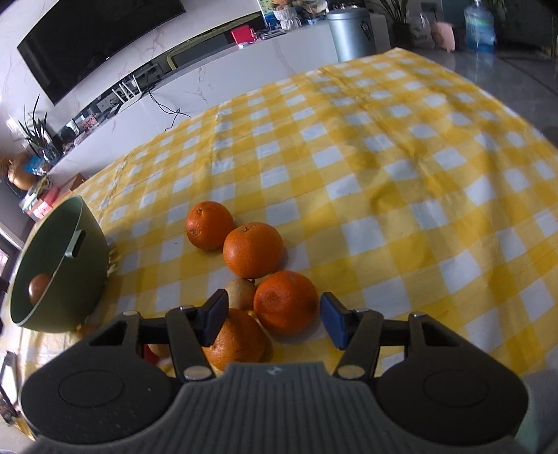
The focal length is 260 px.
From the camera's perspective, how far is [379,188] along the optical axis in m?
0.222

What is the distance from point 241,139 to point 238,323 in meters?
0.279

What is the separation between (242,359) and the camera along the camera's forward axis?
0.149 m

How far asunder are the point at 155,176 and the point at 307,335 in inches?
13.48

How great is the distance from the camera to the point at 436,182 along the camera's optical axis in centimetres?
20.9

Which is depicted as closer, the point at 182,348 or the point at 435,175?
the point at 182,348

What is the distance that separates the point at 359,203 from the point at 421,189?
62 millimetres

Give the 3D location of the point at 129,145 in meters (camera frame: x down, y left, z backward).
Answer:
(-0.641, 1.036, -1.585)

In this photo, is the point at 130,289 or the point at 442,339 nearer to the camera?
the point at 442,339

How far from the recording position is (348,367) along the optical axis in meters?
0.059

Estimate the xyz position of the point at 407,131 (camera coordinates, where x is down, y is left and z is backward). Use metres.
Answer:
(-0.121, -0.155, -0.262)

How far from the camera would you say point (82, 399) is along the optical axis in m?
0.036

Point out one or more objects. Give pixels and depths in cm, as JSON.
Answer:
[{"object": "small tan fruit", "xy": [241, 292], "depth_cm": 18.6}]

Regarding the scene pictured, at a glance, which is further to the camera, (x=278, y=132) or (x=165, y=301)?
(x=278, y=132)

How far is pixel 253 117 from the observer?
0.390m

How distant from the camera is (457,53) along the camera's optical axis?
1.214 m

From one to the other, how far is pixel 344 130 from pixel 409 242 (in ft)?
0.561

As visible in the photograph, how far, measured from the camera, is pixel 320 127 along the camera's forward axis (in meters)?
0.311
